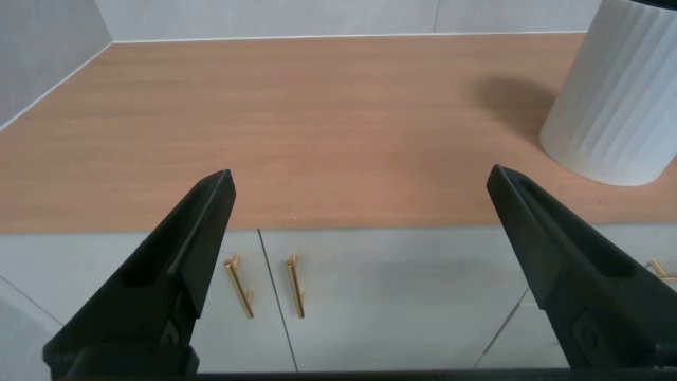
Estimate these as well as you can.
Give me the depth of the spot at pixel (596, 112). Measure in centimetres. Roughly 40.7 centimetres
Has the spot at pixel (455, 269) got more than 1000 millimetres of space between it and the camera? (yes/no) No
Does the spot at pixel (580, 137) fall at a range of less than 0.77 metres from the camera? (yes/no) Yes
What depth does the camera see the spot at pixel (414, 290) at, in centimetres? Roughly 55.1 centimetres
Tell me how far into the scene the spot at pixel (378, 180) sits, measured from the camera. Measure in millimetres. Roughly 449 millimetres
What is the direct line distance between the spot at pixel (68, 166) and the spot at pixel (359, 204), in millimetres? Roughly 412 millimetres
